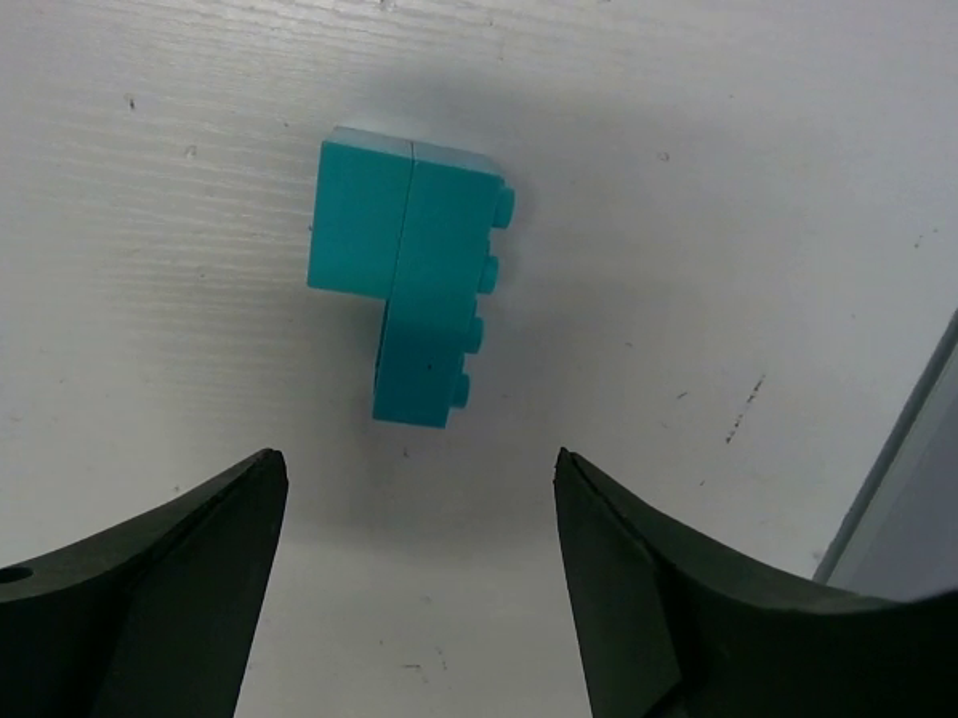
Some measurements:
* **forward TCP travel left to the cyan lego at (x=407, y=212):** 1.3in.
